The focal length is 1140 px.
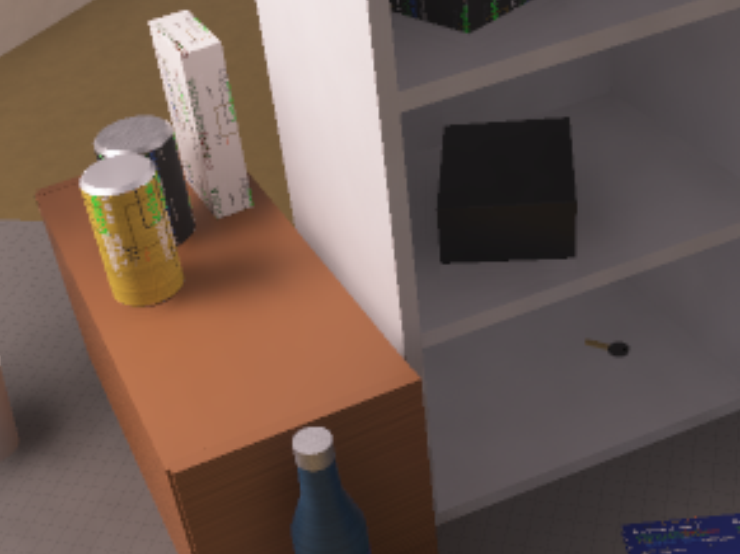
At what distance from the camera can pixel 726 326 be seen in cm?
115.2

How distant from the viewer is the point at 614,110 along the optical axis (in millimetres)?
1196

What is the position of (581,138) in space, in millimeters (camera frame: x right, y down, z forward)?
(206, -134, 1157)

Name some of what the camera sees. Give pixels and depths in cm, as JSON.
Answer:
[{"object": "box", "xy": [202, 113], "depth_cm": 106.1}, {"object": "can", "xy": [133, 229], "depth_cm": 96.1}]

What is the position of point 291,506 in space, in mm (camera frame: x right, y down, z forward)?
(-63, 184, 896)

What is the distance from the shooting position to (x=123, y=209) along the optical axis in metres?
0.95

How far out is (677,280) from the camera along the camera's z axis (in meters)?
1.21

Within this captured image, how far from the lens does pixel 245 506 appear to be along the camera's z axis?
0.87 m

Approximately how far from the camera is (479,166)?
102.1 centimetres

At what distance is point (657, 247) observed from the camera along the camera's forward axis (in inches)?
38.92

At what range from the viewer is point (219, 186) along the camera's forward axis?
1105mm
